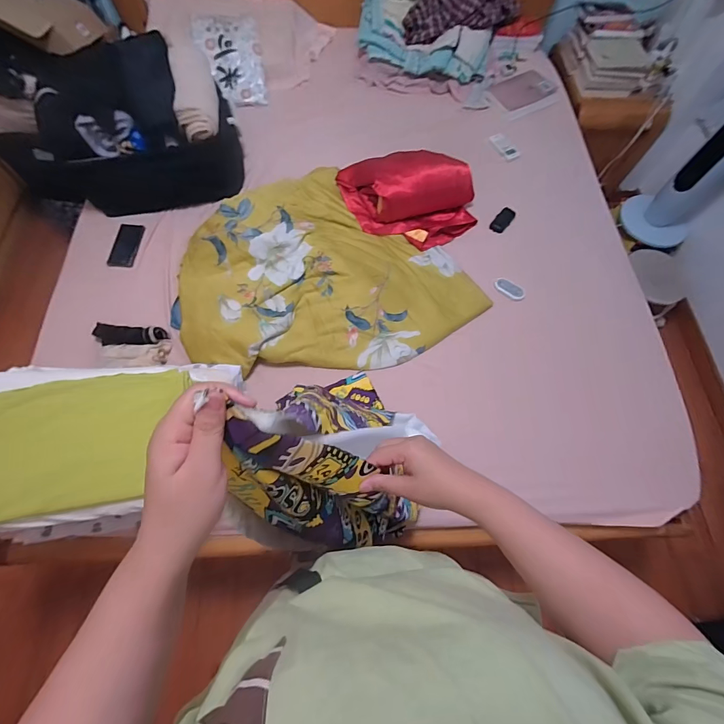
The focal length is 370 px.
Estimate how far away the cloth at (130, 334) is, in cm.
101.1
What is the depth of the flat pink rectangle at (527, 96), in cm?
147.5
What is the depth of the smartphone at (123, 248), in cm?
114.6
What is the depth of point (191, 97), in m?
1.021
